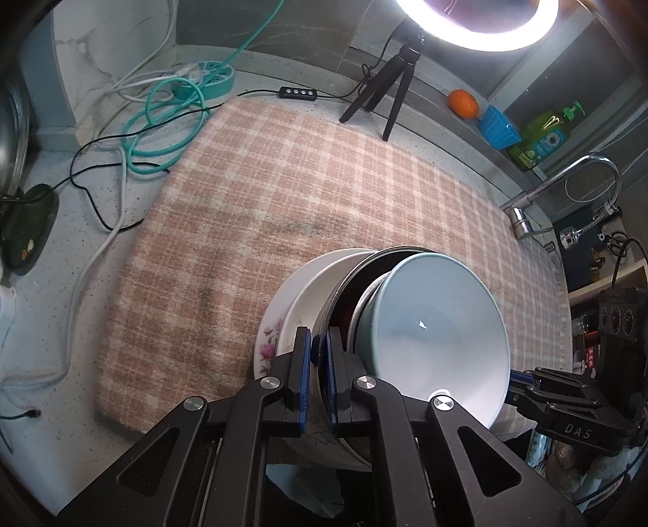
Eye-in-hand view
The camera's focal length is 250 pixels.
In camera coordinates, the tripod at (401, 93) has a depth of 12.4 in.
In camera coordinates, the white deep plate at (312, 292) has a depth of 6.7 in.
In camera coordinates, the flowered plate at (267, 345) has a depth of 6.9 in.
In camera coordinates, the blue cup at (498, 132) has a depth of 15.3 in.
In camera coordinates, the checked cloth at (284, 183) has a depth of 10.3 in.
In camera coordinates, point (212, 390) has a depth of 6.9 in.
